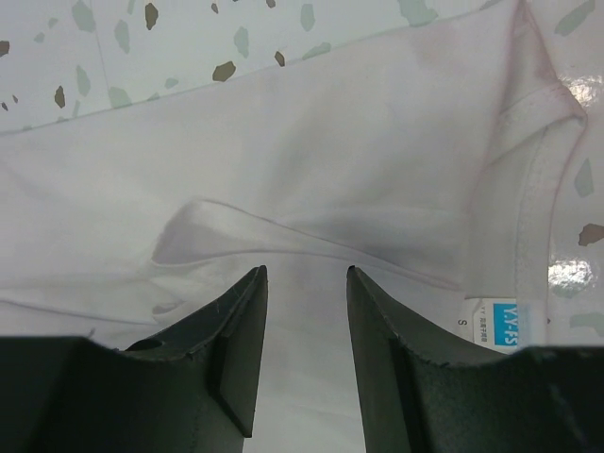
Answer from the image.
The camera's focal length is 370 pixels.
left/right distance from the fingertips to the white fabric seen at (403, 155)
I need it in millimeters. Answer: Right by 44 mm.
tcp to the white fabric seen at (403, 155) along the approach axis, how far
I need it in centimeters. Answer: Approx. 5.2 cm.
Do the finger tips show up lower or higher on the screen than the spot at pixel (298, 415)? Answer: Higher.
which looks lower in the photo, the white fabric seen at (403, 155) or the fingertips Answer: The fingertips.
